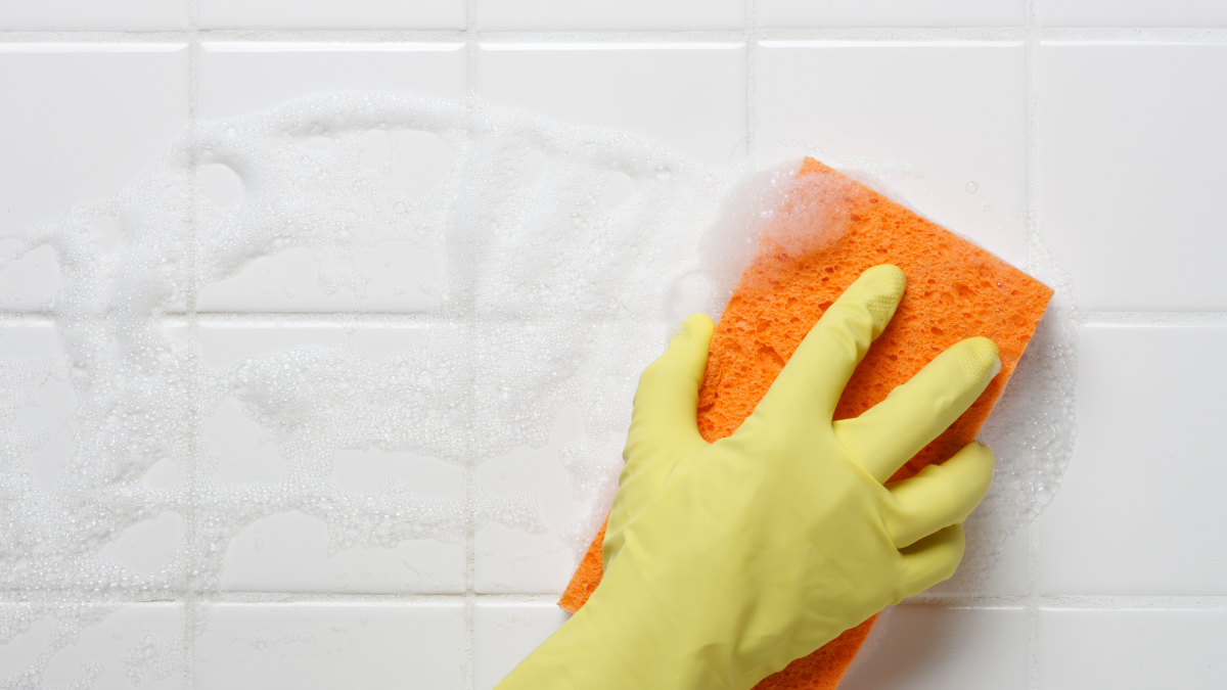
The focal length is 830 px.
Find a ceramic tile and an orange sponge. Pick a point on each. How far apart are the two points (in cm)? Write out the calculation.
Ceramic tile: pixel (909, 126), depth ≈ 33.2 cm
Orange sponge: pixel (912, 339), depth ≈ 29.1 cm
Gap in the image plane ≈ 8.7 cm
Depth gap = 33.2 - 29.1 = 4.1 cm
Straight-line distance = sqrt(gap in the image plane^2 + depth gap^2) = sqrt(8.7^2 + 4.1^2) = 9.6 cm
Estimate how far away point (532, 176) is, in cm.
34.1
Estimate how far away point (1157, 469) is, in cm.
32.6
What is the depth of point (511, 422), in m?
0.332
